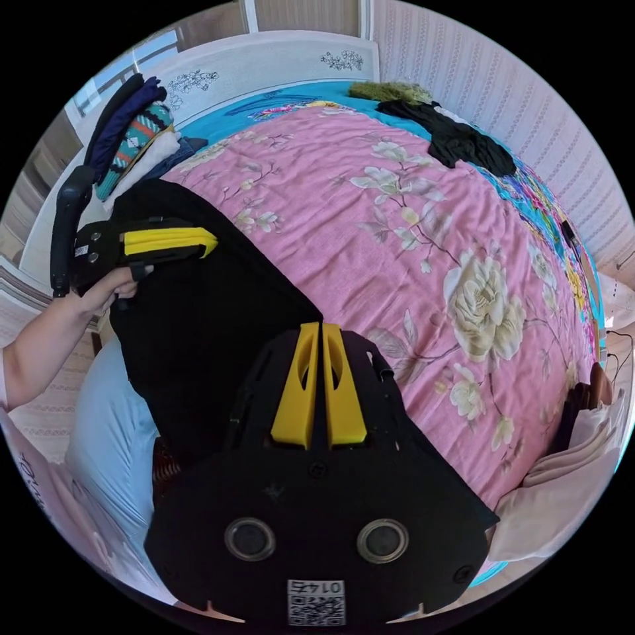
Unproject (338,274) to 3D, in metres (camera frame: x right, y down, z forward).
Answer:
(0.031, -0.071, 0.262)

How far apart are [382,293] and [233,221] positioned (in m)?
0.281

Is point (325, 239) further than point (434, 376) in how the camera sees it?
Yes

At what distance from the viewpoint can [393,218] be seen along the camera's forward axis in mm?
289

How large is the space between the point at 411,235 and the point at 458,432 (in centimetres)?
32.7

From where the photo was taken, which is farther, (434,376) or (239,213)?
(239,213)

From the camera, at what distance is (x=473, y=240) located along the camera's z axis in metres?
0.269

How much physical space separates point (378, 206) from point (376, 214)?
25 mm

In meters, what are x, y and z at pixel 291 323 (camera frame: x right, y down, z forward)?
(-0.033, 0.001, 0.231)

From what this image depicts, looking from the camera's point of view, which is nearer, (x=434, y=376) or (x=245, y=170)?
(x=434, y=376)

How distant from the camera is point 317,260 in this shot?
0.267 meters

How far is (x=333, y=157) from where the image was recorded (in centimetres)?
32.6

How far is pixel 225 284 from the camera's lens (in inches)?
9.57

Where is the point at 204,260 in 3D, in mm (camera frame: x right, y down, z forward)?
(-178, -98, 247)

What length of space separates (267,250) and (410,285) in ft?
0.747

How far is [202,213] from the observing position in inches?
10.33

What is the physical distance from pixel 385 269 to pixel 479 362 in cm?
21.2

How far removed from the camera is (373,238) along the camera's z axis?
10.97 inches

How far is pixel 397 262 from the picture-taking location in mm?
270

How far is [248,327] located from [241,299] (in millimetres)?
41

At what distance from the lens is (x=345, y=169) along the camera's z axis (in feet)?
1.035
